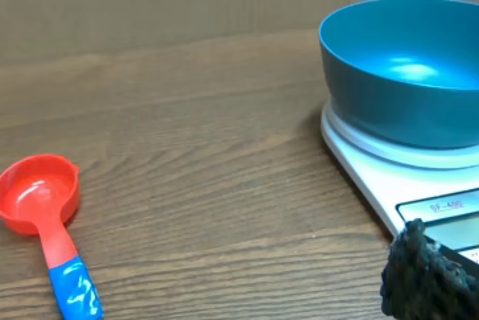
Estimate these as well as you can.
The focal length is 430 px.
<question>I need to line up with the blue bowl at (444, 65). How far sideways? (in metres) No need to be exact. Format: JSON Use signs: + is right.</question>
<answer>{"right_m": 0.23}</answer>
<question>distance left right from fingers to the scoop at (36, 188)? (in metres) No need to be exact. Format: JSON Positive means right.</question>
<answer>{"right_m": -0.13}</answer>
